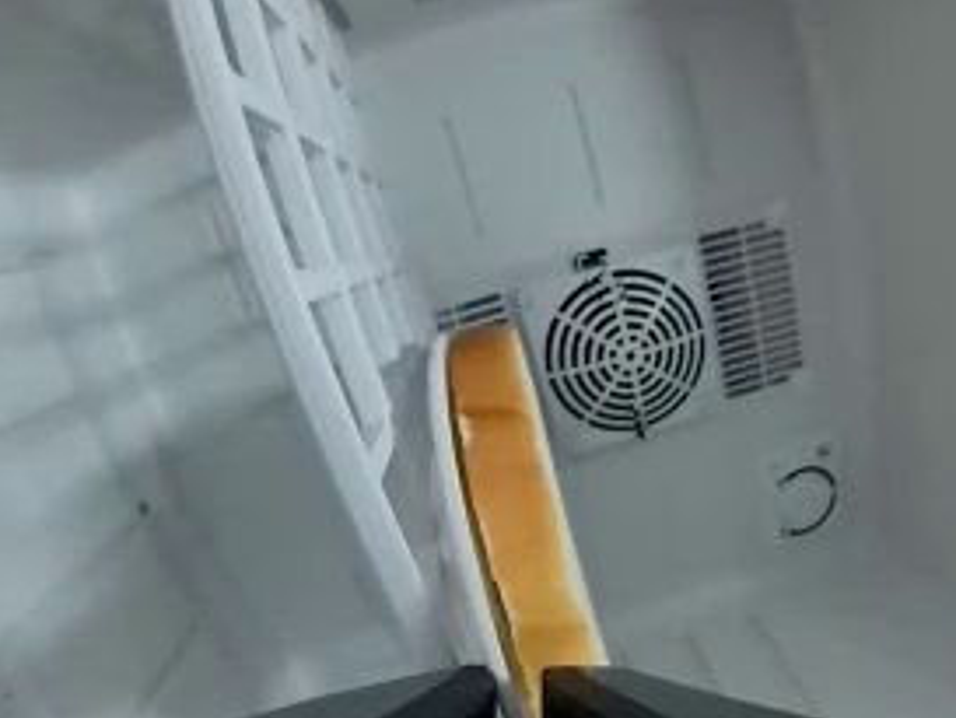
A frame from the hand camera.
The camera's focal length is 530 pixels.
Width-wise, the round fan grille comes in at 0.081 m.
